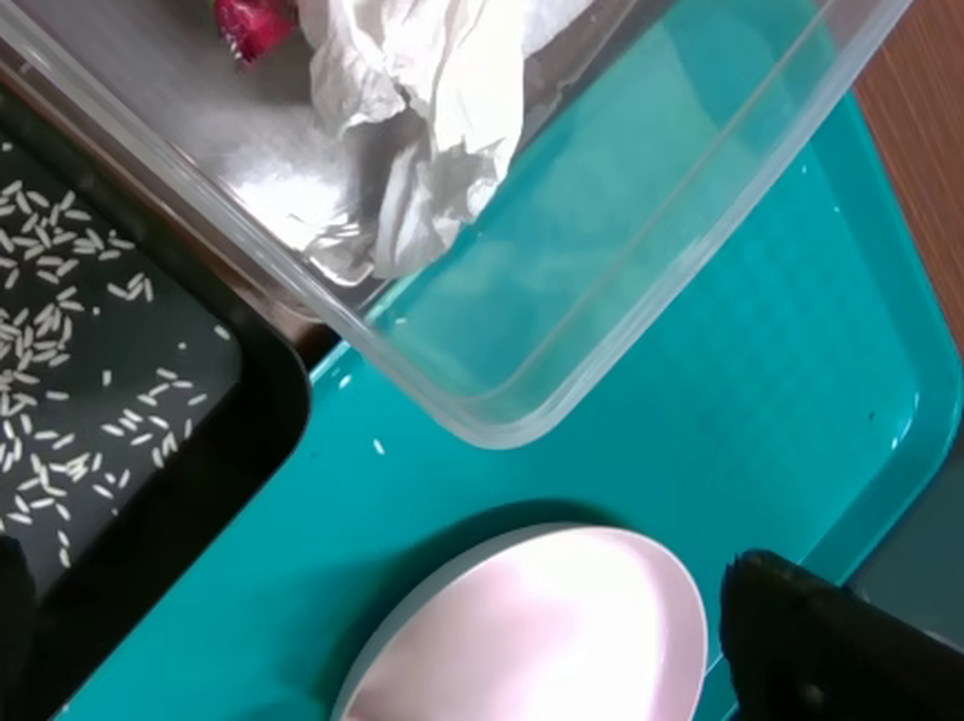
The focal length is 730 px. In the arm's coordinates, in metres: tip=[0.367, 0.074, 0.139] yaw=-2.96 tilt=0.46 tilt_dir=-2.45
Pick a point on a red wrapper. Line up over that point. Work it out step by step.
Red wrapper: at (248, 1)
Where the gripper would land: (186, 326)
Error right in the picture ≈ 0.009 m
Error up in the picture ≈ 0.086 m
Picture right, in the arm's axes = (cos(yaw), sin(yaw)) = (cos(-2.96), sin(-2.96)) = (-0.984, -0.181)
Picture up, in the arm's axes = (-sin(yaw), cos(yaw)) = (0.181, -0.984)
Move = error right × picture right + error up × picture up = 0.009 × (-0.984, -0.181) + 0.086 × (0.181, -0.984) = (0.007, -0.086) m
Goal = tip + move = (0.367, 0.074) + (0.007, -0.086) = (0.374, -0.012) m
Distance to move = √(0.007² + (-0.086)²) = 0.086 m
Already lined up (within 0.02 m)? 0.086 ≥ 0.02, so no
